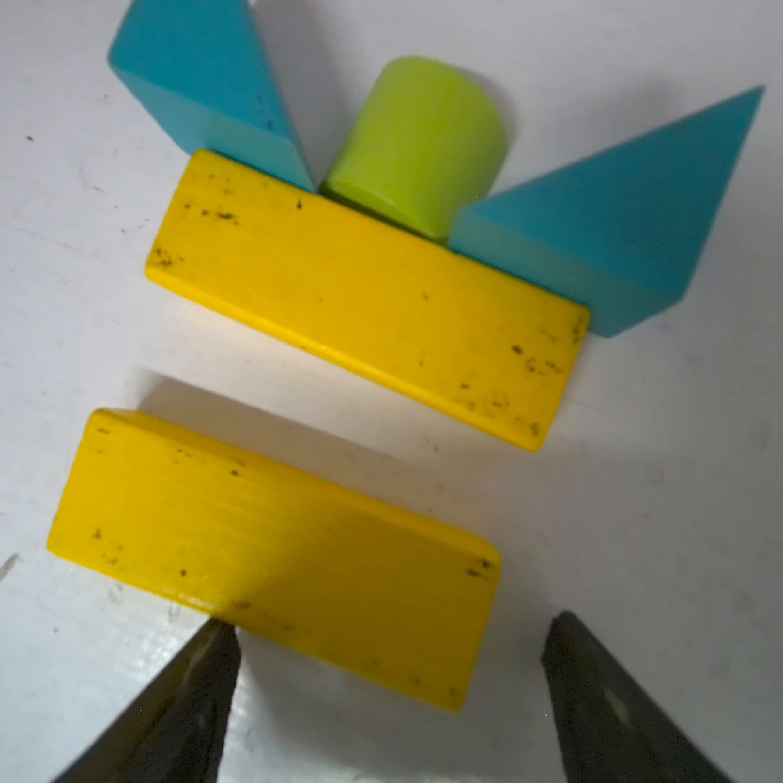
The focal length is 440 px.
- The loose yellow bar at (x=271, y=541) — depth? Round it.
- 9 cm
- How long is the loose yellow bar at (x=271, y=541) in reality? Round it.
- 9 cm
